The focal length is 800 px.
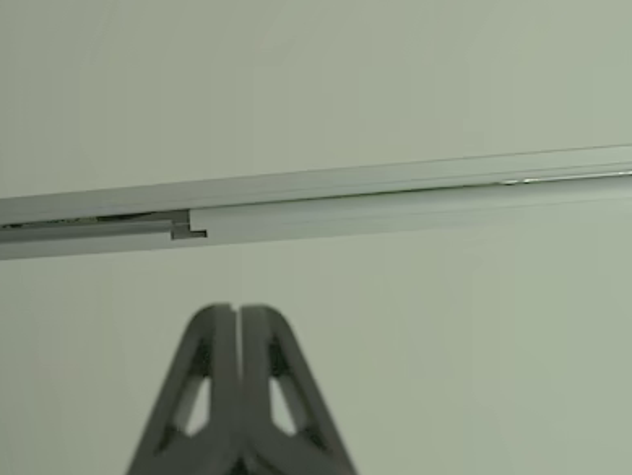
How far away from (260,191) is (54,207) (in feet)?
0.626

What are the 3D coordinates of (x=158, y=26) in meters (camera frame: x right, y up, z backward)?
(-0.131, 0.175, -0.660)

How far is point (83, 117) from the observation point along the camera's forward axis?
0.685 meters

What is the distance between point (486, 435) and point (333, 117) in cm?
44.8

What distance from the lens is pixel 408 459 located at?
0.947 metres

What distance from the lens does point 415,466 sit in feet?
3.130

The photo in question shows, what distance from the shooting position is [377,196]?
0.778m

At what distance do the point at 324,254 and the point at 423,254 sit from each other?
4.01 inches

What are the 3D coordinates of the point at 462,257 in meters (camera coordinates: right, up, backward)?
(0.148, -0.021, -0.824)

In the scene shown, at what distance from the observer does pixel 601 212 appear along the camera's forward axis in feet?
2.681

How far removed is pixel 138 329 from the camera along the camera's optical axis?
0.796 m

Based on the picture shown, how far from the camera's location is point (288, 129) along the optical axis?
723 millimetres

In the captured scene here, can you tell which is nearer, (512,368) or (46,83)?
(46,83)

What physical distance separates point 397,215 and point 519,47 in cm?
18.7

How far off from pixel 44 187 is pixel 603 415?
0.693 m

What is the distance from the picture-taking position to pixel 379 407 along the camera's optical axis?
90.1cm

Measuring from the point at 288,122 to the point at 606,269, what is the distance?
1.264 ft

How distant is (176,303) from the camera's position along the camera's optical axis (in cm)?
78.5

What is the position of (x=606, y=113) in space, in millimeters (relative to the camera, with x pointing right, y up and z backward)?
(270, 116, -770)
